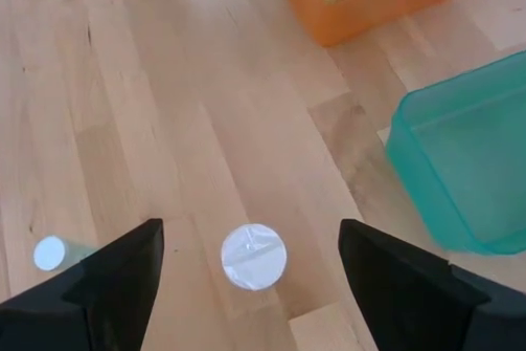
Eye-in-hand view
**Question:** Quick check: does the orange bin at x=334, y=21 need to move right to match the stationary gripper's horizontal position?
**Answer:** No.

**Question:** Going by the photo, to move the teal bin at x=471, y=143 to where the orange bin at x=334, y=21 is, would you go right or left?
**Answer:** Left.

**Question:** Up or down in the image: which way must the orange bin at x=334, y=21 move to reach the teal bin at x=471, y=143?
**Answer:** Down.

